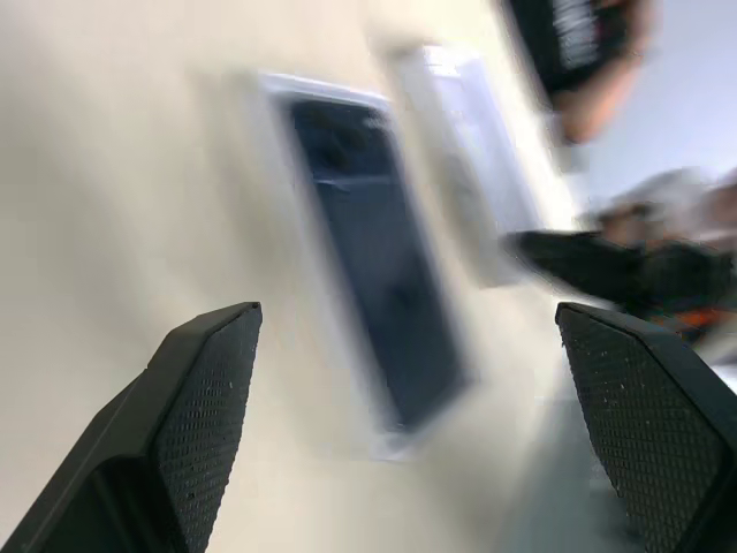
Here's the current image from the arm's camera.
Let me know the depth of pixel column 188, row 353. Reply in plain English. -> About 2.7 inches.
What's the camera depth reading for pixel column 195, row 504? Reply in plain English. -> Looks like 2.6 inches.
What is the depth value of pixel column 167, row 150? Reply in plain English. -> Depth: 6.5 inches.
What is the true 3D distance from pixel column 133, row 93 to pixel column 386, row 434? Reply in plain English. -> Around 6.9 inches.
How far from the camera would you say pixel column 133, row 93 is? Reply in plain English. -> Estimated at 6.2 inches.
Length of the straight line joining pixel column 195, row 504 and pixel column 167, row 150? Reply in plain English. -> About 5.3 inches, straight-line.
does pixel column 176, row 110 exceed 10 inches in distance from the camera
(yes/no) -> no
